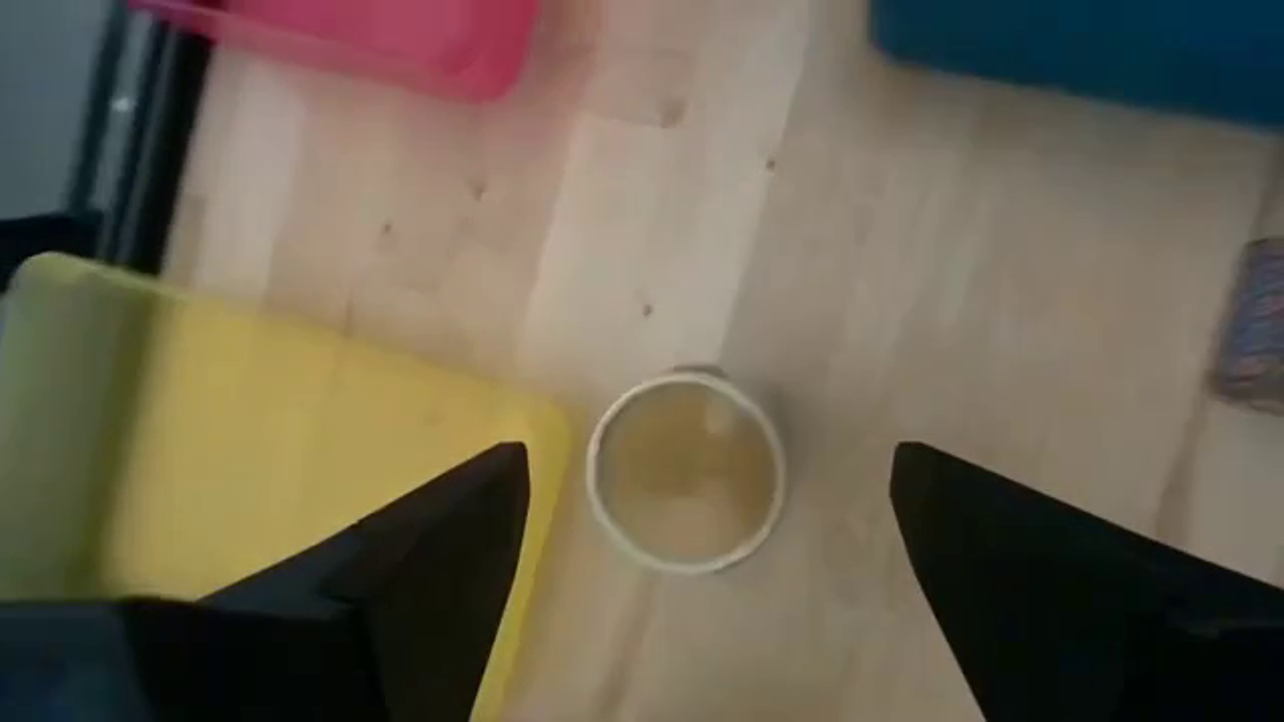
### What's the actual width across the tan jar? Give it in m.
0.056

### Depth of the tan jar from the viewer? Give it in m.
0.187

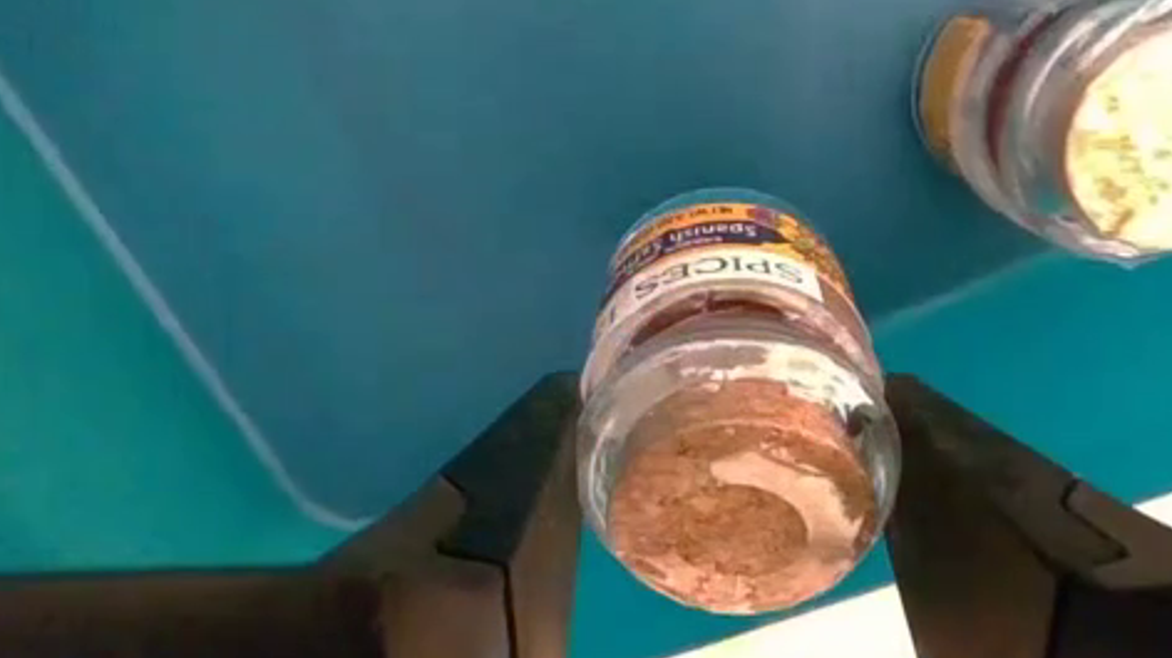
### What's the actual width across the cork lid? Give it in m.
0.029

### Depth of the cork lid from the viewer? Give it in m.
0.084

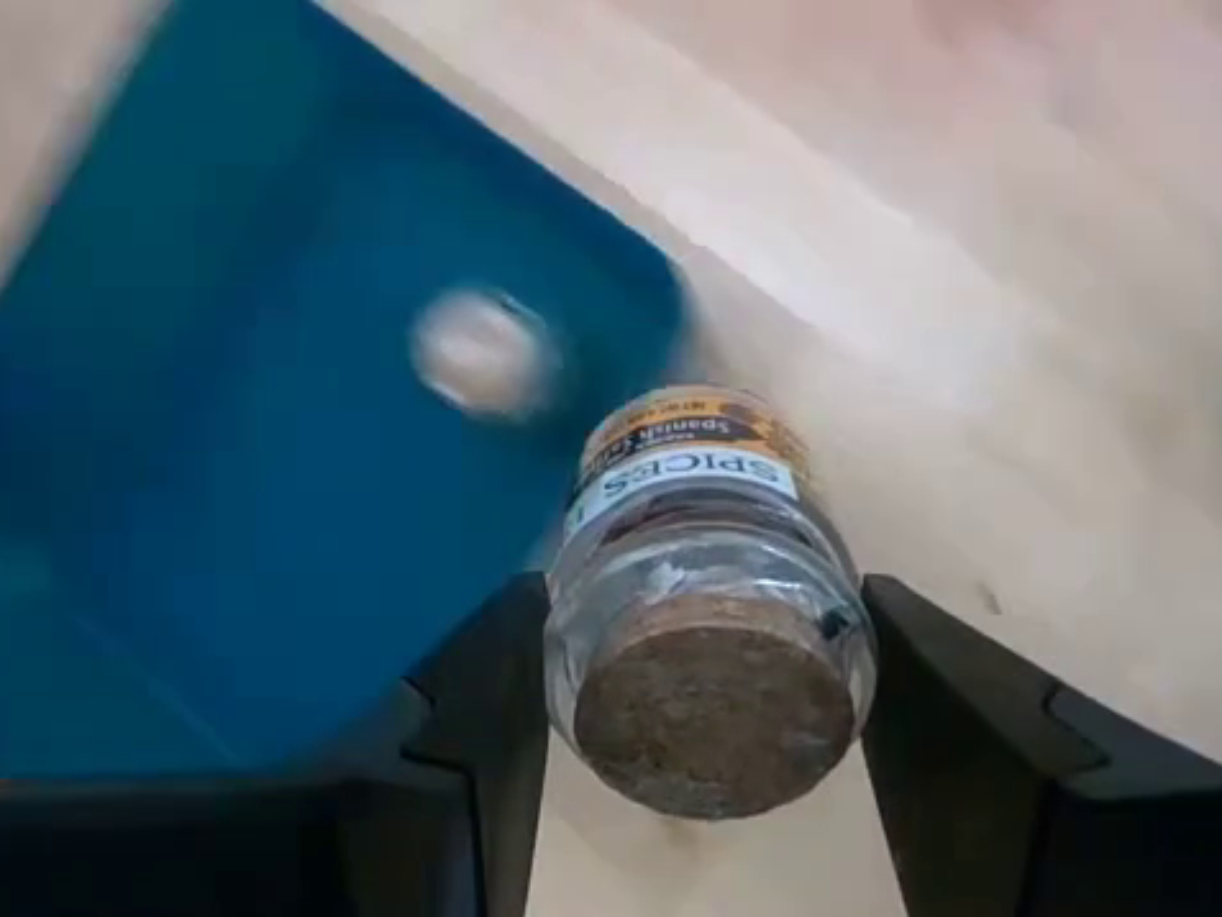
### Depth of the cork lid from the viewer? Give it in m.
0.085

